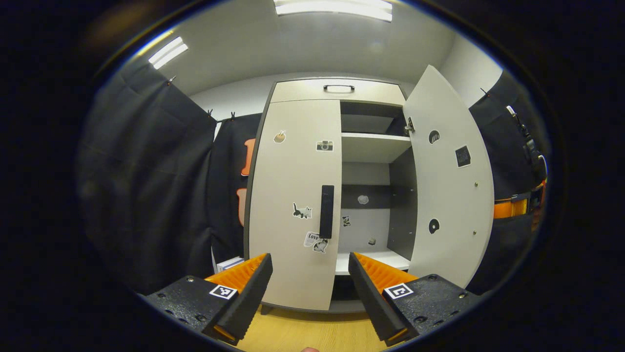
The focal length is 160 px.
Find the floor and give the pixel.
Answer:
(313, 332)

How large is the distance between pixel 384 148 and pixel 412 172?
14.0 centimetres

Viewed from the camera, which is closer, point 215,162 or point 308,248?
point 308,248

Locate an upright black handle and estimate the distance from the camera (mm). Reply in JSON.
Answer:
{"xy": [326, 211], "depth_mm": 371}

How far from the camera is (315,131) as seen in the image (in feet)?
1.537

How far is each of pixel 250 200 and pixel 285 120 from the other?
0.319 metres

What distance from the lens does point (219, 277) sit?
0.074m

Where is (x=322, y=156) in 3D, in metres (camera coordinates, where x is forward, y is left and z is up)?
(0.443, -0.033, 0.071)

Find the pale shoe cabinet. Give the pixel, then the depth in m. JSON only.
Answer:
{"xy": [336, 90], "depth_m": 0.511}

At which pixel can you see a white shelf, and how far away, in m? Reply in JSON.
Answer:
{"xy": [373, 145], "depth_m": 0.498}

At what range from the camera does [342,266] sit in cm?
41.8

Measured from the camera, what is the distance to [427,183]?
1.110 ft

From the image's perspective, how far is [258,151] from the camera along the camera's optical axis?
18.70 inches

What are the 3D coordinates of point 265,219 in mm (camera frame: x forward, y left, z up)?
(417, 127, -131)

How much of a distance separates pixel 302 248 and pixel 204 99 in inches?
115.29

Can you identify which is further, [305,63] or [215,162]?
[305,63]

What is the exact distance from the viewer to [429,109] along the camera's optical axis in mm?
284

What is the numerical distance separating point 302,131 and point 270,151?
124 millimetres

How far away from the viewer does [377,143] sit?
47.7cm

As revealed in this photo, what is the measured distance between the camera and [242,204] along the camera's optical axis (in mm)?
983
